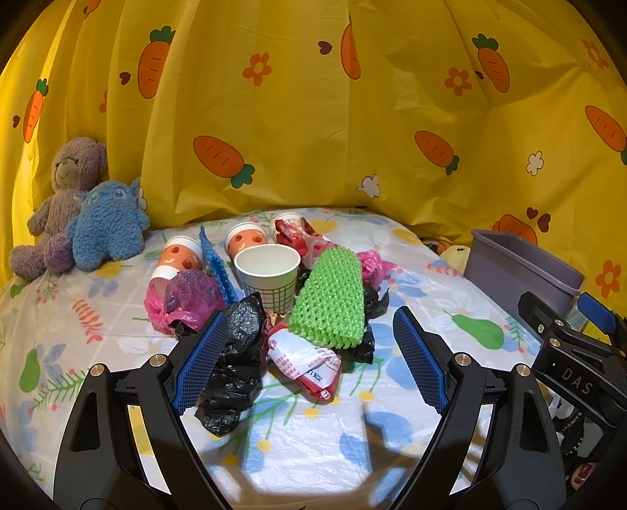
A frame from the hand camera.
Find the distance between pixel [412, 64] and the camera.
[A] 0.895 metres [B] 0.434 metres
[B]
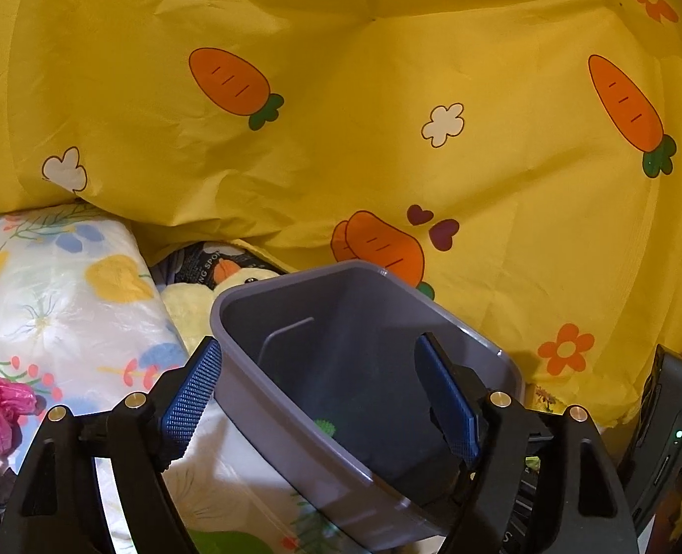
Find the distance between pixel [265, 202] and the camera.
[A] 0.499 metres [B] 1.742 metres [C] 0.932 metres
[A]
